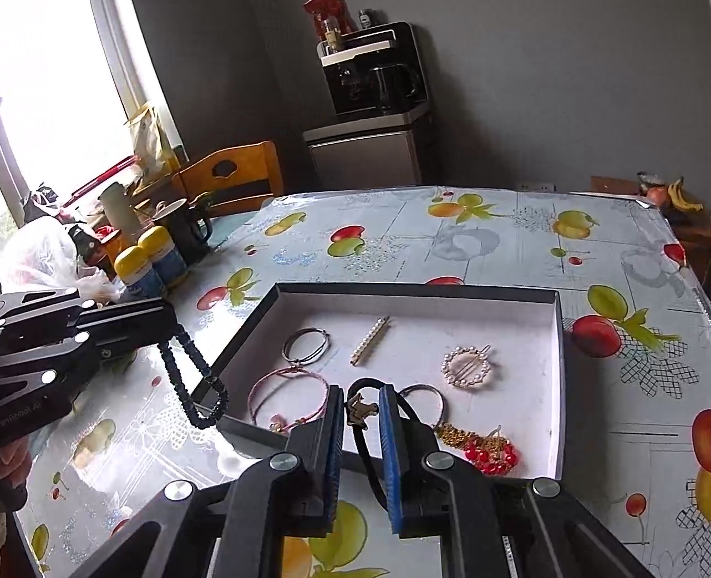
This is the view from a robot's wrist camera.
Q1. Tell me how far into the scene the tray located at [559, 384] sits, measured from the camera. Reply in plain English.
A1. From where the picture was taken, the tray located at [559, 384] is about 7.9 inches away.

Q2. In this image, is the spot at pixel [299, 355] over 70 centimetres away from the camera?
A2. no

